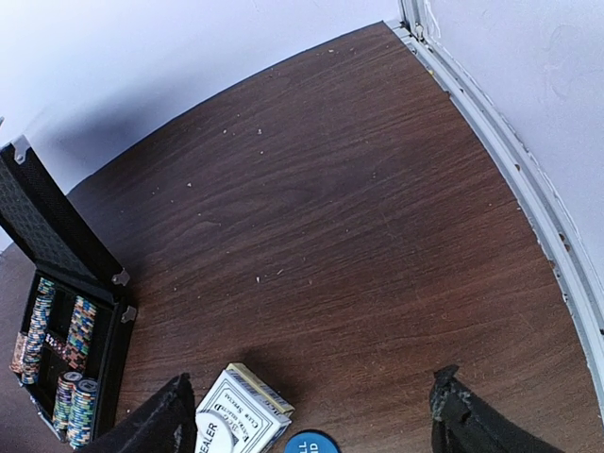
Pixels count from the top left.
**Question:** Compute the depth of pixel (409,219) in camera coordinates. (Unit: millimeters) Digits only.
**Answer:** 270

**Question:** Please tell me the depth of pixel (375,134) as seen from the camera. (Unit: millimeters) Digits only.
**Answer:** 319

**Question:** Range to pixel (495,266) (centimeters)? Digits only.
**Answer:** 22.6

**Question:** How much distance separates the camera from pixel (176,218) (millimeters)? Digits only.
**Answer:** 374

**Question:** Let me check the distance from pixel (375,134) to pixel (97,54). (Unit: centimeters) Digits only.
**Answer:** 40.4

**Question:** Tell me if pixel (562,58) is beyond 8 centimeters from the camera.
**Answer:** Yes.

